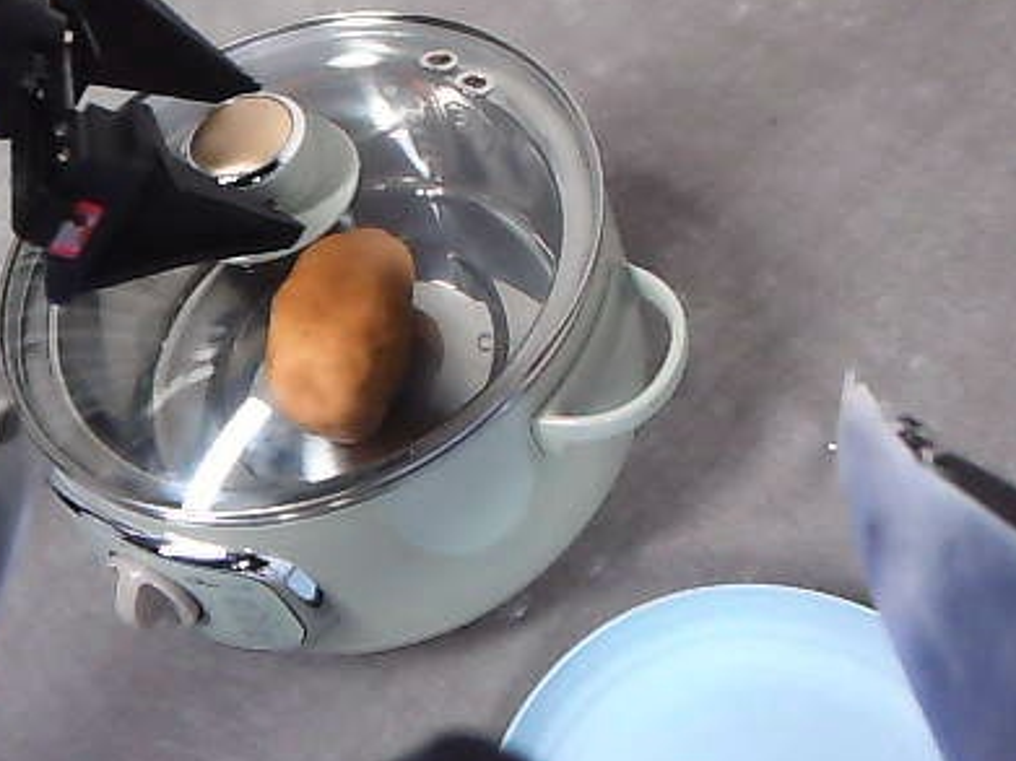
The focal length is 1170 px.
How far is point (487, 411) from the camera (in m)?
0.39
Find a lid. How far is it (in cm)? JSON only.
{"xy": [139, 380], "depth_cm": 50.9}
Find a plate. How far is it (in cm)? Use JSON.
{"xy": [726, 707], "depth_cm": 42.9}
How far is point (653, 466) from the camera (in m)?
0.50
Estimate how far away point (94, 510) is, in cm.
41.7
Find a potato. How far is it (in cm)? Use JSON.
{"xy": [339, 328], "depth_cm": 45.7}
